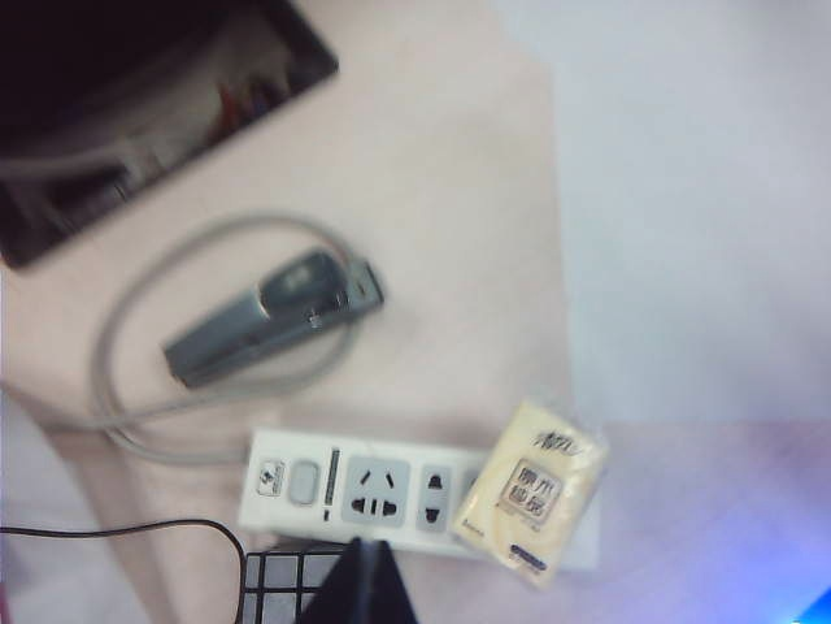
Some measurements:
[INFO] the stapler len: 13.2 cm
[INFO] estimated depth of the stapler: 32.9 cm
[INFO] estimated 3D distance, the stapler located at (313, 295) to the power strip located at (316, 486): 10.5 cm
